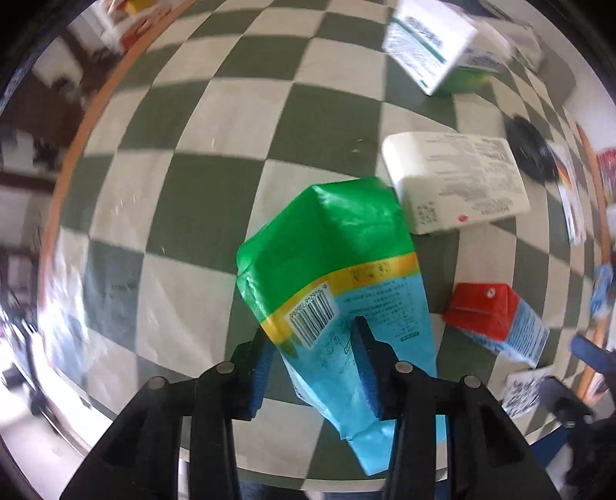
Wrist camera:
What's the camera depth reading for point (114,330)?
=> Approx. 128 mm
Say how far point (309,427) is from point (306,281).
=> Approx. 110 mm
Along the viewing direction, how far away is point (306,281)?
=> Approx. 99 mm
